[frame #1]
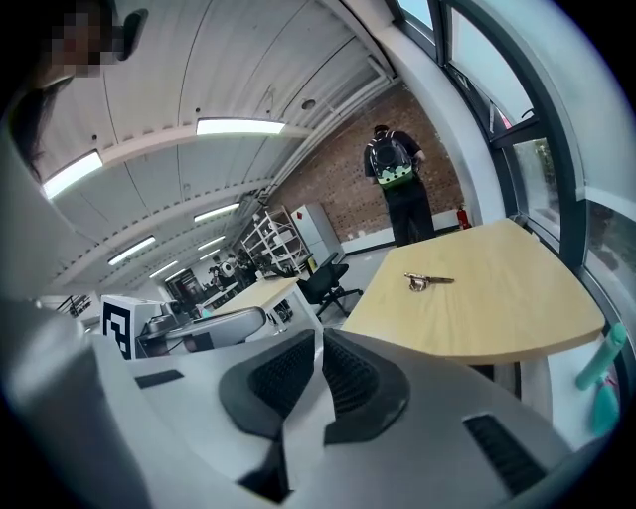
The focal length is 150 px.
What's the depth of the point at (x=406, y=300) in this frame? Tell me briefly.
0.39 m or so.

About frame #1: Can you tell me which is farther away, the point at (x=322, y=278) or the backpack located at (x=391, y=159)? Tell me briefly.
The point at (x=322, y=278) is further away.

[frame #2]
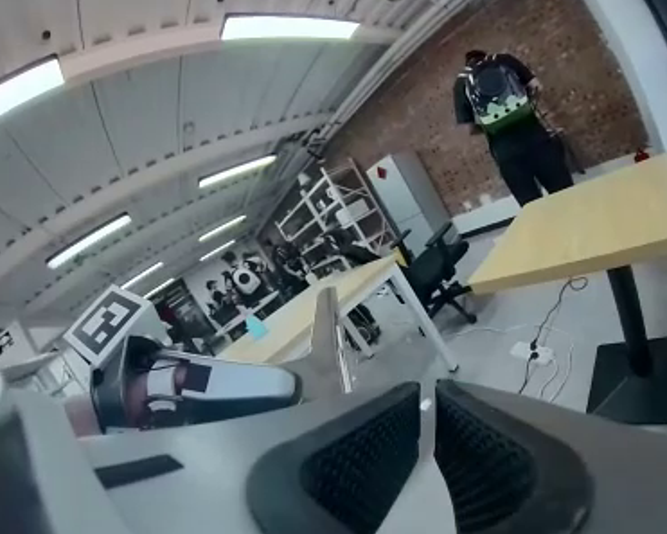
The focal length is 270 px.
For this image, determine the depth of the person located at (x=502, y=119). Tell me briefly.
The person located at (x=502, y=119) sits about 1.21 m away.

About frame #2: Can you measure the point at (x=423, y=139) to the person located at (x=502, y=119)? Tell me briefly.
Estimated: 1.90 m.

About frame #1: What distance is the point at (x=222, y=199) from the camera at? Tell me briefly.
It's roughly 3.48 m from the lens.

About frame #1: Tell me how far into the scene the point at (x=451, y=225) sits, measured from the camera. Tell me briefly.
Maybe 1.99 m.

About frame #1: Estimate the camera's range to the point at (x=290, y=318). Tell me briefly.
2.12 m.

